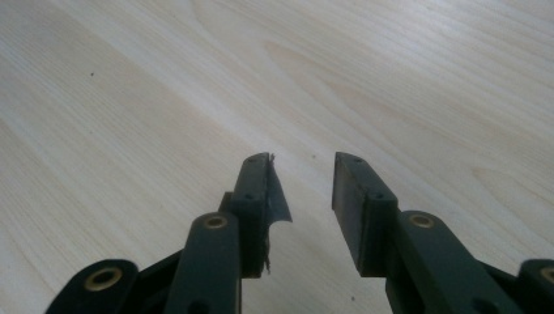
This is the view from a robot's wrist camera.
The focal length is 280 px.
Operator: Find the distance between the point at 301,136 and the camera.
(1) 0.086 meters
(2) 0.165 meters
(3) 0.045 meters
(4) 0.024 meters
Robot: 2
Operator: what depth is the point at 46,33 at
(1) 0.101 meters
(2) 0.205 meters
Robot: 2
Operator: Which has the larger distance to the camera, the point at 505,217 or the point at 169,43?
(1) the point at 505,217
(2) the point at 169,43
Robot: 2
